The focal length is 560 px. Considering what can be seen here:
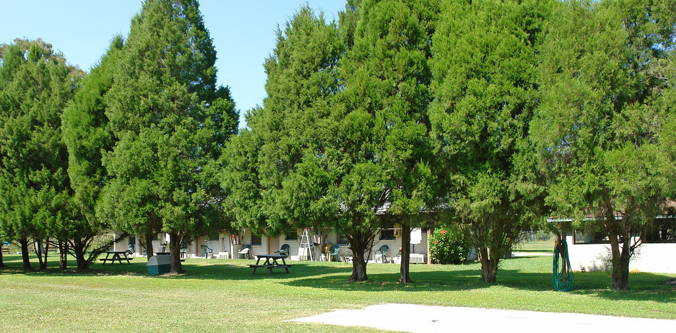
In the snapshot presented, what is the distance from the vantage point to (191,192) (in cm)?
1940

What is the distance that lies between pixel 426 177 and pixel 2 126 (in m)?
17.6

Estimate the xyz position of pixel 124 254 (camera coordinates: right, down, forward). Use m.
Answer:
(-10.25, 4.25, 26.94)

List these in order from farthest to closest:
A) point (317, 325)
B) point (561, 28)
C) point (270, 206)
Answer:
point (270, 206), point (561, 28), point (317, 325)

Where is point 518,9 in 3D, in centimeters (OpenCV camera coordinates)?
(428, -374, 1318)

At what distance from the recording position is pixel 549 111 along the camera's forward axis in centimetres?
1161

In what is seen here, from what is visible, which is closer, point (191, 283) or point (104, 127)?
point (191, 283)

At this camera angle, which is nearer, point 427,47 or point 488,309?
point 488,309

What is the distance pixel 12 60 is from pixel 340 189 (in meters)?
17.5

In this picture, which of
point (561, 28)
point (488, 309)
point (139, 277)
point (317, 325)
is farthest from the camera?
point (139, 277)

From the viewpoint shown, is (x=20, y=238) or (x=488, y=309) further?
(x=20, y=238)

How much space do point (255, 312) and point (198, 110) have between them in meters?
11.6

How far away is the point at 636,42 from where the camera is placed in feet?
38.0

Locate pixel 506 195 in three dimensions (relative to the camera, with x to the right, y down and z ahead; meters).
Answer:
(4.06, 0.69, 13.36)

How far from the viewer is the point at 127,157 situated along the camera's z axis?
744 inches

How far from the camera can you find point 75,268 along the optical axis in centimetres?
2528

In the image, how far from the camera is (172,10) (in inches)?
808

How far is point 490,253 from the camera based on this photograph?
15.1 metres

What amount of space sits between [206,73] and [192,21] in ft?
6.86

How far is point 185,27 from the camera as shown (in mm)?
20545

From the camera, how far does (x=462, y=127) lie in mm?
12847

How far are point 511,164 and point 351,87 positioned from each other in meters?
4.46

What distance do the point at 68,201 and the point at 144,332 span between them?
15.4 meters
